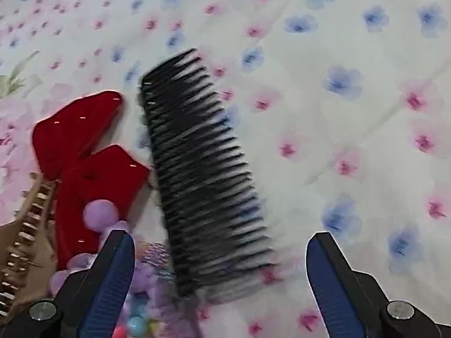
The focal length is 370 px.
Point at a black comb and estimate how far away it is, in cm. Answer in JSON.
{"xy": [211, 203], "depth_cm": 16.0}
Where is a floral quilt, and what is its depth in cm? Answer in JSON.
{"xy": [436, 12], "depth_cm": 14.7}
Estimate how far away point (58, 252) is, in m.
0.186
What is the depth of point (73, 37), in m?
0.302
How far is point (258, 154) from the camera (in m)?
0.165
